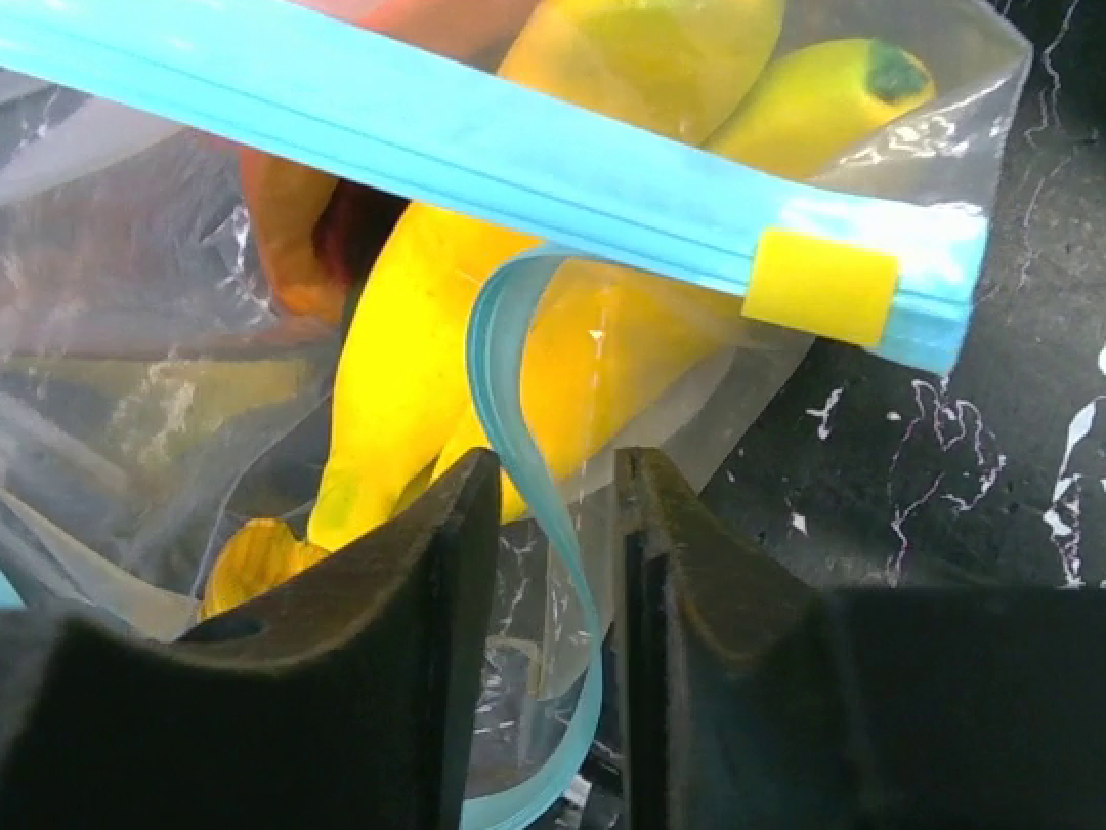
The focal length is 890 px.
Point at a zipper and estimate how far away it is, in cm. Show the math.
Location: (242, 66)
Edges: (341, 175), (383, 37)
Size in pixels = sqrt((383 - 341)^2 + (175 - 37)^2) = 144 px
Actual size ≈ 1.3 cm
Depth = focal length * actual size / size in pixels = 890 * 1.3 / 144 = 8.0 cm
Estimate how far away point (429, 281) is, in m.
0.178
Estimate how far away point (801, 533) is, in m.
0.270
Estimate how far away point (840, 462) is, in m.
0.266
